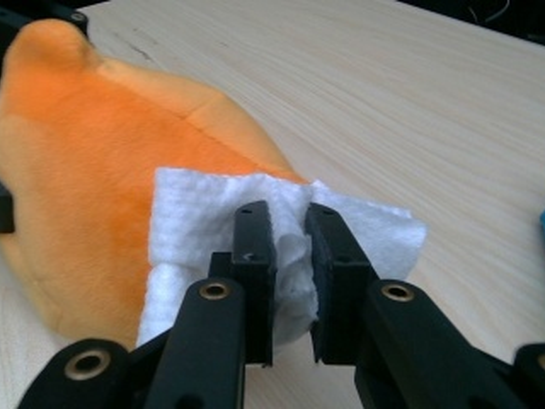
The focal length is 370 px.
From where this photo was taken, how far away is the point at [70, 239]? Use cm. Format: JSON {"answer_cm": 13}
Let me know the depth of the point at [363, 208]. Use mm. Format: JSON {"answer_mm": 116}
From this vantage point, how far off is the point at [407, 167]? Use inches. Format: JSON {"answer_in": 11}
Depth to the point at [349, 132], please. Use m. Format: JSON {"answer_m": 0.30}
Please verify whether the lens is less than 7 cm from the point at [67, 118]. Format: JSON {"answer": false}
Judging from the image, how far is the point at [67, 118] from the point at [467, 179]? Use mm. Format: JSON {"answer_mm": 251}
